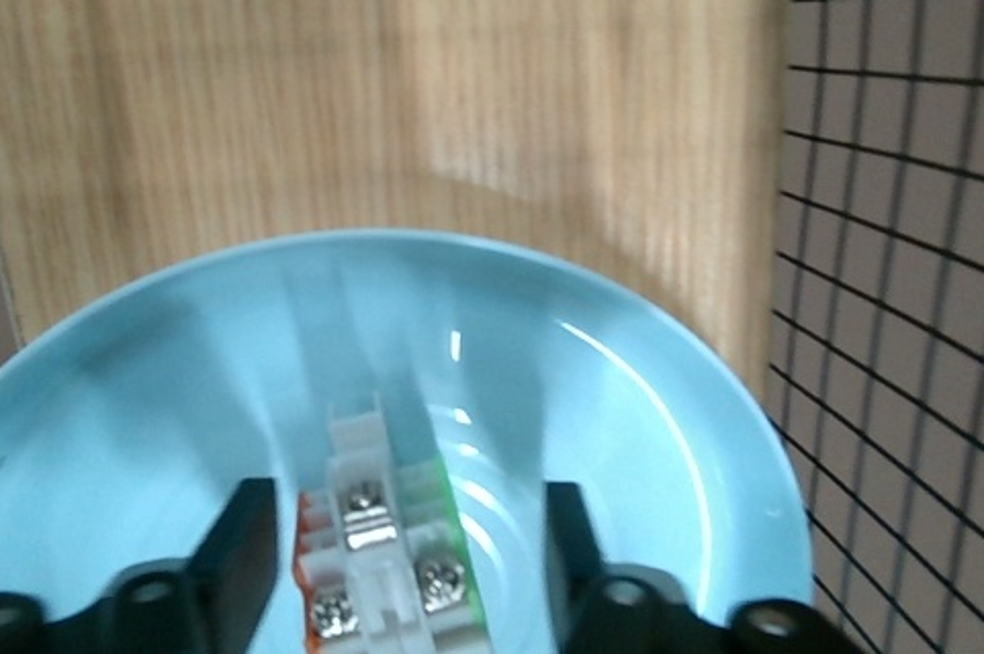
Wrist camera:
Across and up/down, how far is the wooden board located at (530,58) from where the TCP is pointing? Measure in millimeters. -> right by 24, up by 99
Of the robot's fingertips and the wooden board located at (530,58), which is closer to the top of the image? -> the wooden board located at (530,58)
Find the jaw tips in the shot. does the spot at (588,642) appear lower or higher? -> lower
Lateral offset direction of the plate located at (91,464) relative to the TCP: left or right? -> left
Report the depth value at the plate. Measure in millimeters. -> 150
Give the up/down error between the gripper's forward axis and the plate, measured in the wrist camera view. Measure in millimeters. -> up by 23
